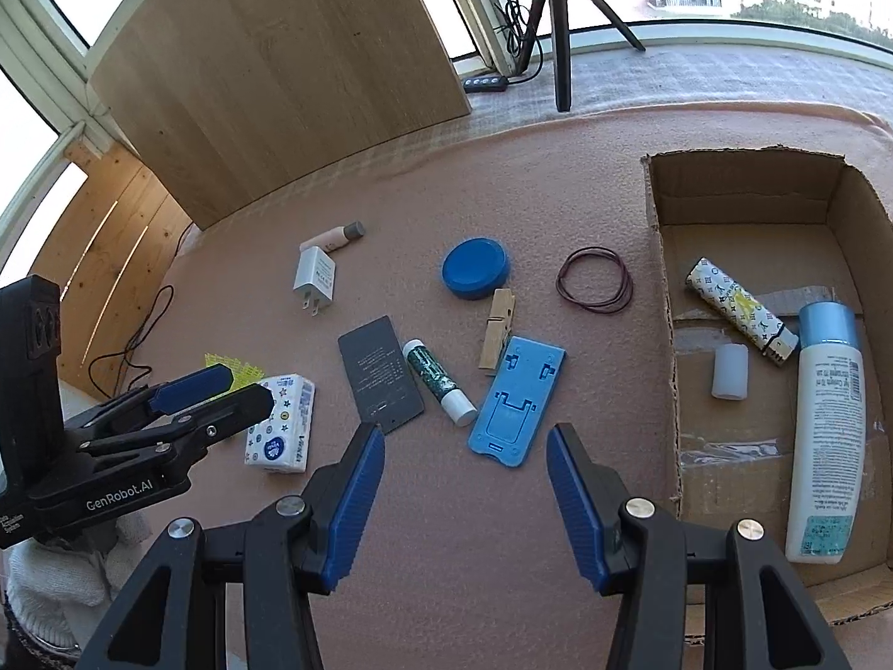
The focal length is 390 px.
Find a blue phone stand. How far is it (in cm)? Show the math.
Location: (516, 402)
Endpoints: (493, 459), (538, 341)
Size in pixels = sqrt((538 - 493)**2 + (459 - 341)**2) = 126 px
Physical size ~ 7.6 cm
Depth = focal length * physical size / size in pixels = 390 * 7.6 / 126 = 23.5 cm
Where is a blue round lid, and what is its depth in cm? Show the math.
Location: (476, 268)
Endpoints: (448, 288), (503, 248)
Size in pixels = sqrt((503 - 448)**2 + (288 - 248)**2) = 68 px
Physical size ~ 5.0 cm
Depth = focal length * physical size / size in pixels = 390 * 5.0 / 68 = 28.7 cm
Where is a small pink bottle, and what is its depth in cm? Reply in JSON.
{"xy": [335, 235], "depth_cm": 36.3}
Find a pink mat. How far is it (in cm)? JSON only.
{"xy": [462, 619], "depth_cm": 17.9}
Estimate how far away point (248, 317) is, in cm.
39.2
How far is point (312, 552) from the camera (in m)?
0.065
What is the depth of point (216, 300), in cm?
44.5
